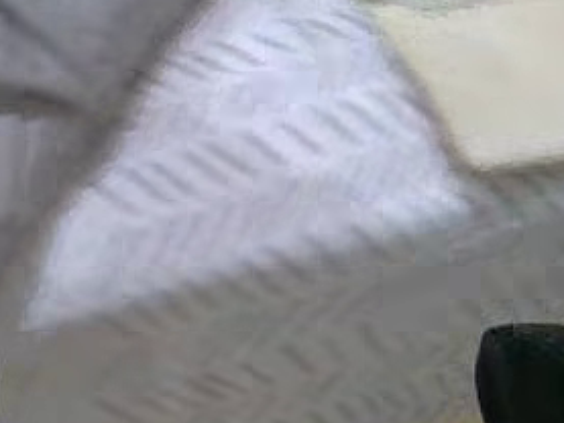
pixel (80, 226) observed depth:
40 cm
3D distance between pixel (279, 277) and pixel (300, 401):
11 cm
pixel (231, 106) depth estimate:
45 cm
